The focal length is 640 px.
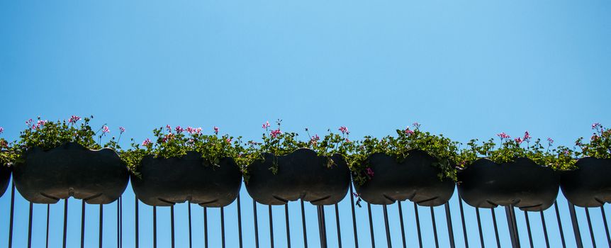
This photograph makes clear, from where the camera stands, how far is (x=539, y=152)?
355 cm

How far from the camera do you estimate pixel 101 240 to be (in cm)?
313

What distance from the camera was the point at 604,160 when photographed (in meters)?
3.65

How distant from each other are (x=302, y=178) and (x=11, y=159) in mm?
1373

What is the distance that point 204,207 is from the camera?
11.1 ft

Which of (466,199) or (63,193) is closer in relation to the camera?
(63,193)

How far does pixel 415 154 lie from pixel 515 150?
0.60 metres

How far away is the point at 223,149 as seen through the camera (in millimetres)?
3178

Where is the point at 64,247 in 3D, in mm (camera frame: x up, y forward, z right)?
(-594, 3076, -1160)

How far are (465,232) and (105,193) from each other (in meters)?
1.94

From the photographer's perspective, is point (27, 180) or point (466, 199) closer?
point (27, 180)

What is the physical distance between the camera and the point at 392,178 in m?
3.25

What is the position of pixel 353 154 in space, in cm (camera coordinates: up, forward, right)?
(-16, 335, 25)

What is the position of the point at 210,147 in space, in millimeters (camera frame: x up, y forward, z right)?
(-116, 3131, -466)

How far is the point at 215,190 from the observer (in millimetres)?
3125

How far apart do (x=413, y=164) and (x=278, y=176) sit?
2.27 ft

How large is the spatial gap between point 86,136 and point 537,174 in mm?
2331

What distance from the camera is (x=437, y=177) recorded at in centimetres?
329

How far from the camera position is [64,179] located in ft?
9.57

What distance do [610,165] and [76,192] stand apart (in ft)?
9.43
